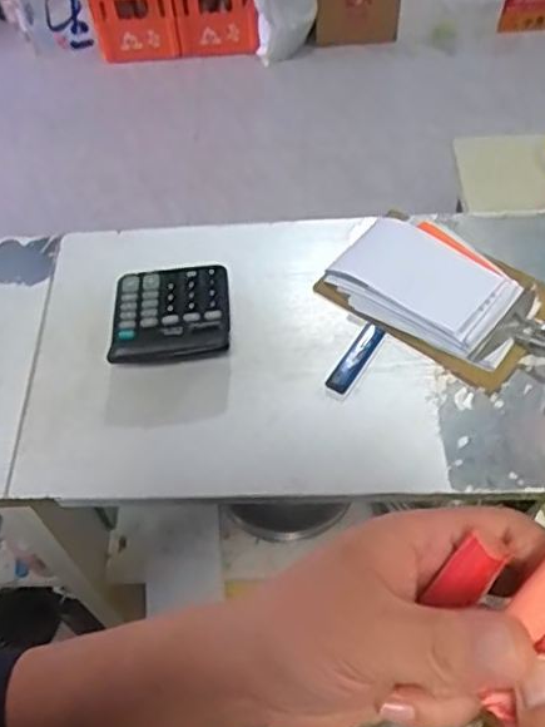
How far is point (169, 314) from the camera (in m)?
0.711
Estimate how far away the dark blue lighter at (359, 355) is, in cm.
69.8
